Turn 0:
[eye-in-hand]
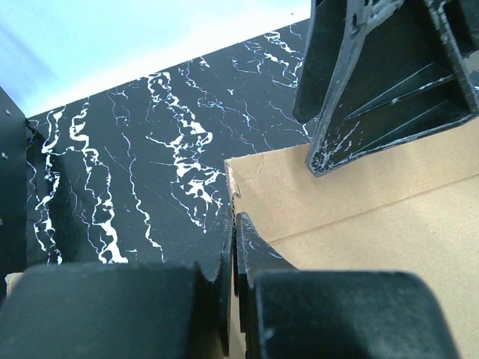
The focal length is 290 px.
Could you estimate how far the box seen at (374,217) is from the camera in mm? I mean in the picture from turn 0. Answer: Approx. 216 mm.
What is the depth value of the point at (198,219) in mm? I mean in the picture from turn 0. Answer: Approx. 284 mm.
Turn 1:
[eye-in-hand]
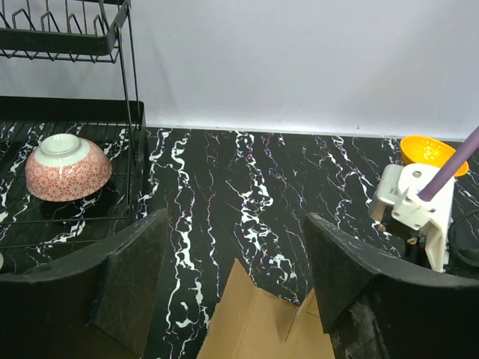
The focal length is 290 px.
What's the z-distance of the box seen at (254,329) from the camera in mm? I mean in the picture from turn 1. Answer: Approx. 335 mm.
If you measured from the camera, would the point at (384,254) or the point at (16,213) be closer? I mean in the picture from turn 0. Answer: The point at (384,254).
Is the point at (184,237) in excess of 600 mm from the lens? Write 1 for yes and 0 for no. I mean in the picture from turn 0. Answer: 0
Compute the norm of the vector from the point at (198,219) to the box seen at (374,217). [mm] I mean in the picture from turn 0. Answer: Approx. 156 mm.
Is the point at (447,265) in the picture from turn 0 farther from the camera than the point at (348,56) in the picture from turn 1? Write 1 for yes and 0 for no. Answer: 0
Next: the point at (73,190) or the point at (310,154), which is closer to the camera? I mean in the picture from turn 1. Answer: The point at (73,190).
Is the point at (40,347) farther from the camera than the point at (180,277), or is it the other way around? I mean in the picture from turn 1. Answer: The point at (180,277).
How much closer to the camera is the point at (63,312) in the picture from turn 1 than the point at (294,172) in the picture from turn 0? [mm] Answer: 123 mm.
